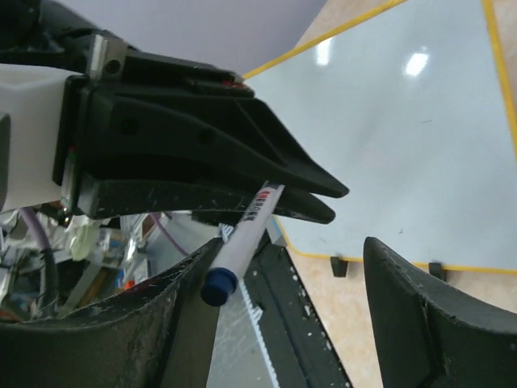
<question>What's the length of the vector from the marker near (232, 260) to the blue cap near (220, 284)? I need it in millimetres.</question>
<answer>10 millimetres</answer>
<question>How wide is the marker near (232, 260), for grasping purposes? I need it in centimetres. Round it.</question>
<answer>1 centimetre</answer>
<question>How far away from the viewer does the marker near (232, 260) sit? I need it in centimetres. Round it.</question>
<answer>12 centimetres</answer>
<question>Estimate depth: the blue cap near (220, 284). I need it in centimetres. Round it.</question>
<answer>11 centimetres</answer>
